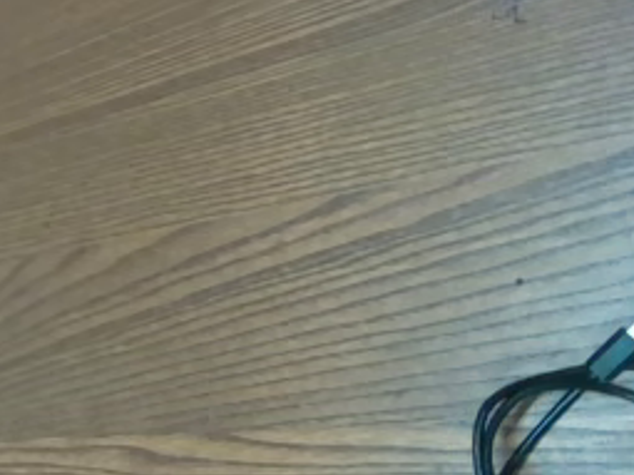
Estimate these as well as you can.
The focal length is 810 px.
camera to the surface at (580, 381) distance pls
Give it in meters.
0.348 meters
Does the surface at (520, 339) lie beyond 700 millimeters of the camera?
no
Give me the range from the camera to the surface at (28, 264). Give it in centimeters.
52.0 centimeters
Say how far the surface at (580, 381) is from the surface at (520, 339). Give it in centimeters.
3.3 centimeters
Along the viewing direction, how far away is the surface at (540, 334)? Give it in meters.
0.364 meters
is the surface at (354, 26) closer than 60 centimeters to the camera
yes
